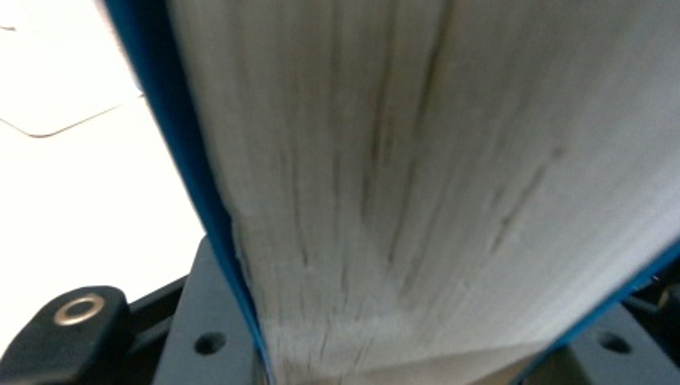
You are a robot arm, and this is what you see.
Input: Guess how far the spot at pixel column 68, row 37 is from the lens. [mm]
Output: 325 mm
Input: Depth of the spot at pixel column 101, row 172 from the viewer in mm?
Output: 219 mm
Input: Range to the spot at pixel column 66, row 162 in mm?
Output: 219 mm
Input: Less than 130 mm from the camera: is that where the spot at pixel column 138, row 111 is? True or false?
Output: false
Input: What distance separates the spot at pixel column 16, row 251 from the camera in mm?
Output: 173 mm
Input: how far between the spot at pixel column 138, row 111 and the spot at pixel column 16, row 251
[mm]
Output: 133 mm
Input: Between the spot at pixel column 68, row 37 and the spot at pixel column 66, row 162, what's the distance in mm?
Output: 184 mm
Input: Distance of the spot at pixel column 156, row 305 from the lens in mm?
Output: 70 mm
